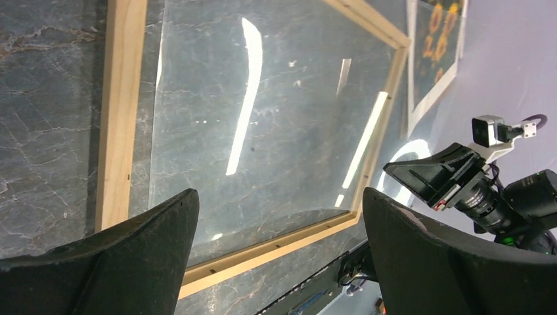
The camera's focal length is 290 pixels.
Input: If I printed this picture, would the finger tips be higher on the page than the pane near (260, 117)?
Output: no
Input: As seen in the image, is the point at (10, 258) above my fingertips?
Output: no
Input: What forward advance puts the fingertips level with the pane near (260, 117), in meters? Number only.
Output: 0.141
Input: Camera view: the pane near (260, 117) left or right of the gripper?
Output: left
